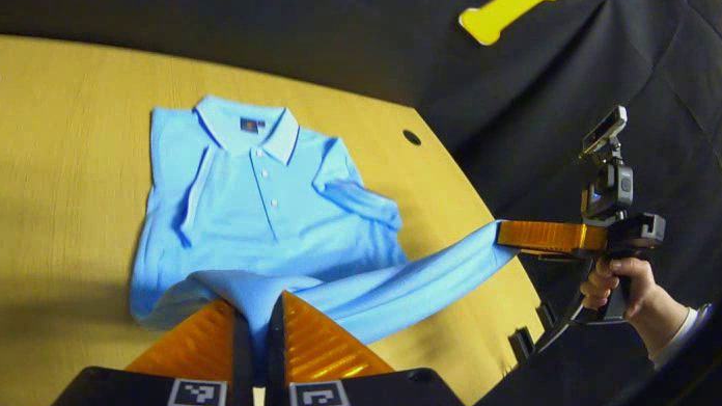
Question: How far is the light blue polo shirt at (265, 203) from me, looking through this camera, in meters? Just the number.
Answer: 0.398

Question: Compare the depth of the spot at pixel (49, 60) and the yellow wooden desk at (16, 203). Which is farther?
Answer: spot at pixel (49, 60)

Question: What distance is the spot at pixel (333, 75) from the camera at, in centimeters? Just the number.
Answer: 64.0

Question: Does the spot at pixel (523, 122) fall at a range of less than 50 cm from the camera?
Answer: No.

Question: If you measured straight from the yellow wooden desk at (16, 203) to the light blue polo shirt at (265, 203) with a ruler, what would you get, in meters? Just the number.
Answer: 0.290

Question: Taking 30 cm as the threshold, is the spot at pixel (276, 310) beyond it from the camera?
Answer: No.

